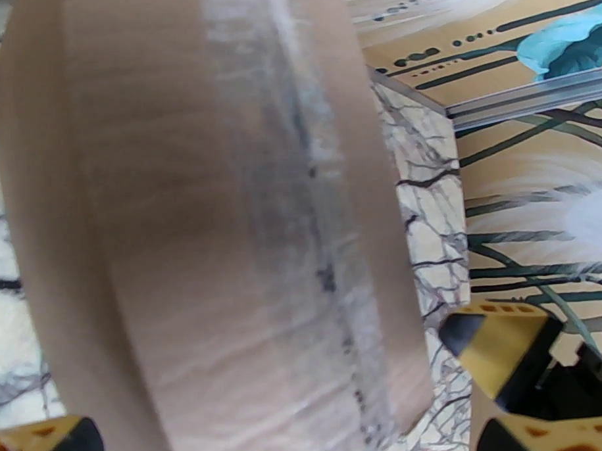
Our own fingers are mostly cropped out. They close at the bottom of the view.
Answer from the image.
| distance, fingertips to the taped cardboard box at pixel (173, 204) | 6cm |
